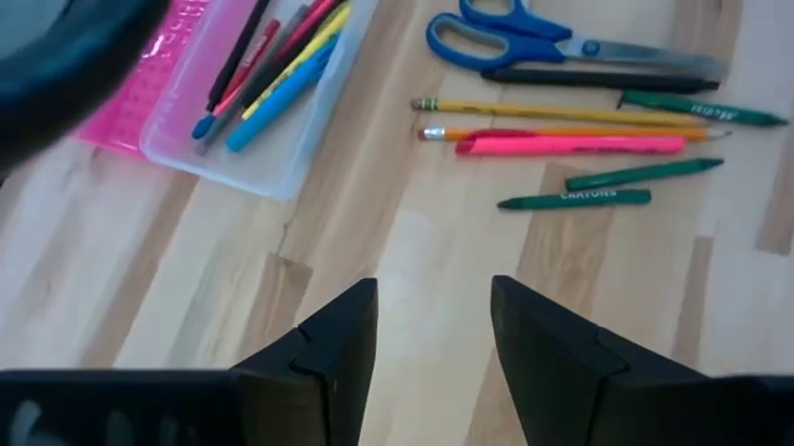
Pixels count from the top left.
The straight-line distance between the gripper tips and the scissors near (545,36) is 0.24 m.
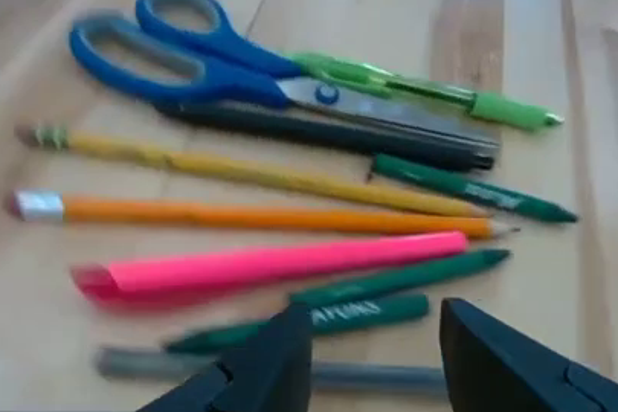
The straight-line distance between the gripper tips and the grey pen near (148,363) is 0.08 m.
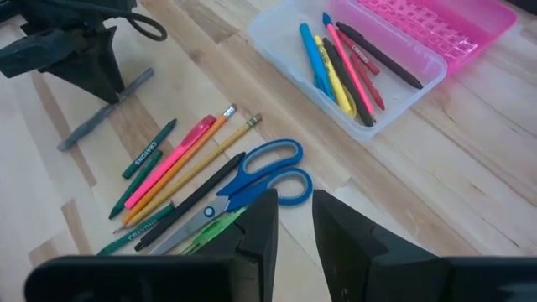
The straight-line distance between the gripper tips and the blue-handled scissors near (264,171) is 0.18 m.
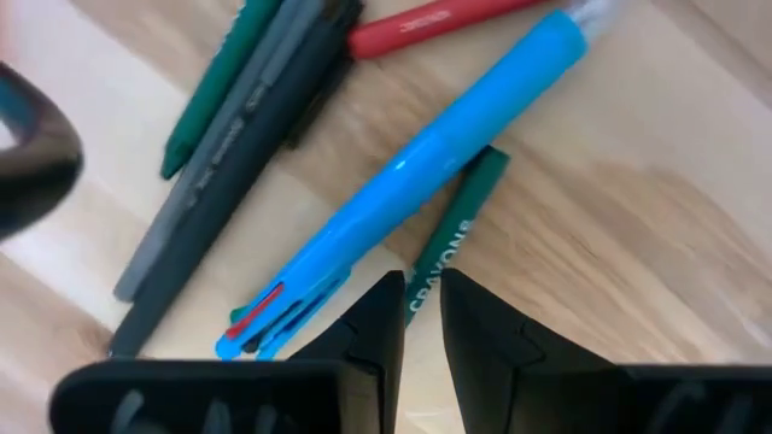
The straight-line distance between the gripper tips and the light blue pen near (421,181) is 0.03 m.
